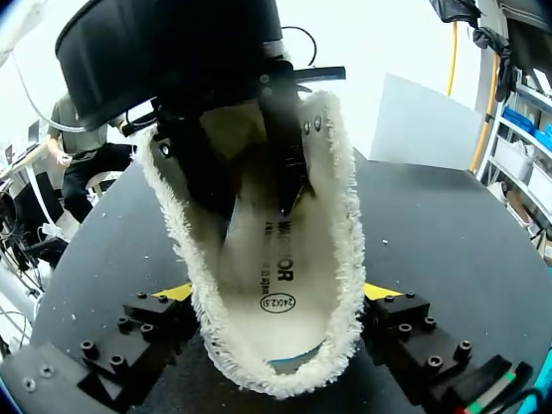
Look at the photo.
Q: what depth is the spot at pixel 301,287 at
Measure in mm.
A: approximately 102mm
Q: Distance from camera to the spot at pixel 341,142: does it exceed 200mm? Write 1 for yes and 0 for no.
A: 0
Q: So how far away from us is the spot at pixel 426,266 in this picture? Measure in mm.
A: approximately 138mm
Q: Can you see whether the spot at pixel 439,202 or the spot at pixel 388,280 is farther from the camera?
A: the spot at pixel 439,202
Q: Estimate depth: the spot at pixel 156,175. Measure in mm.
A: approximately 101mm
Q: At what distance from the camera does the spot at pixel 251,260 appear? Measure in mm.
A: approximately 120mm
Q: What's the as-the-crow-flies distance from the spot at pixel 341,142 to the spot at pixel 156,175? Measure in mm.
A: approximately 99mm
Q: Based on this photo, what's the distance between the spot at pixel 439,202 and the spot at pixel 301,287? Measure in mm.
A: approximately 237mm
